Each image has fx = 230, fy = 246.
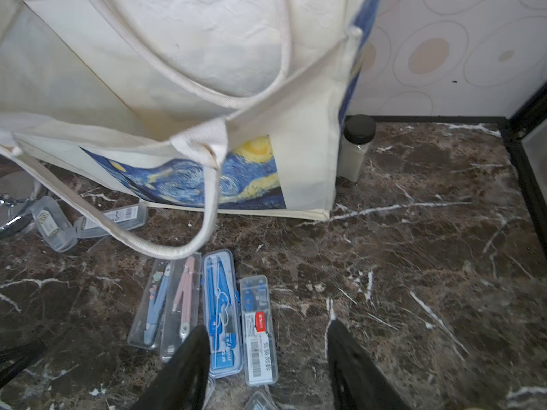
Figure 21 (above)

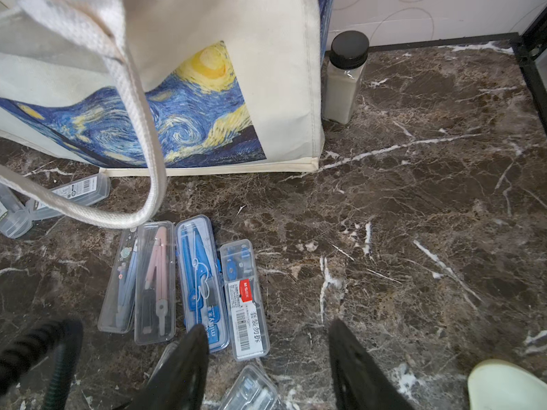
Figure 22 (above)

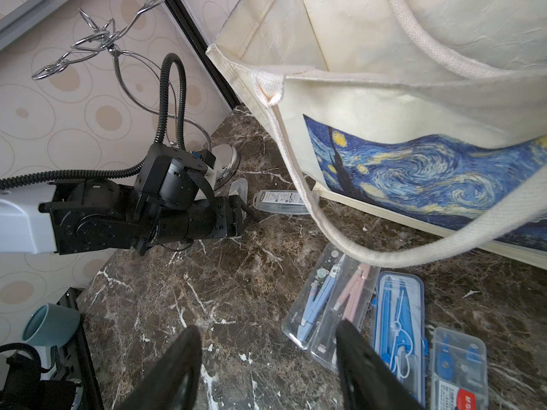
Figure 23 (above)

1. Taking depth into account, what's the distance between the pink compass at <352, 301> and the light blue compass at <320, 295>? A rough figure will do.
44mm
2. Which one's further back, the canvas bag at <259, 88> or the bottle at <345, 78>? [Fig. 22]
the bottle
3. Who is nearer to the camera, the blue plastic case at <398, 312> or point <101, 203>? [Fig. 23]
point <101, 203>
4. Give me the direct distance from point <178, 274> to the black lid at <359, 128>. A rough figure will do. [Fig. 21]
340mm
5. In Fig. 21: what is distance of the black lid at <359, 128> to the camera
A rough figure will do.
326mm
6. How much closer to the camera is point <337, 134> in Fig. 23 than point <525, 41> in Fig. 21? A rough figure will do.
138mm
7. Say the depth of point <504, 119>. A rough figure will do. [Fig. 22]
322mm
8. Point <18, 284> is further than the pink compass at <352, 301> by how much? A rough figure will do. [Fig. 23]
246mm
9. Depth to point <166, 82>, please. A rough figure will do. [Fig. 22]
177mm
